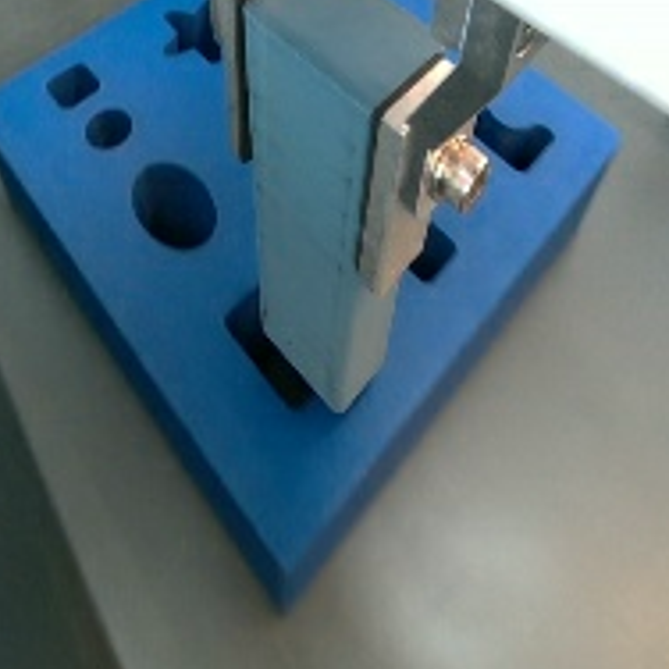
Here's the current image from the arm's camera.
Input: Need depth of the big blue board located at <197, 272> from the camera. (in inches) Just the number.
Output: 9
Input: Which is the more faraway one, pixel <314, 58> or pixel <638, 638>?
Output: pixel <638, 638>
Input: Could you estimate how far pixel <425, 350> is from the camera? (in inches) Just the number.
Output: 8
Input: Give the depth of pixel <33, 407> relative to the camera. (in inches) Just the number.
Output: 9
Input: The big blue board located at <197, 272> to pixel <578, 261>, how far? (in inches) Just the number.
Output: 8
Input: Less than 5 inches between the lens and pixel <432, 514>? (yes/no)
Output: No.
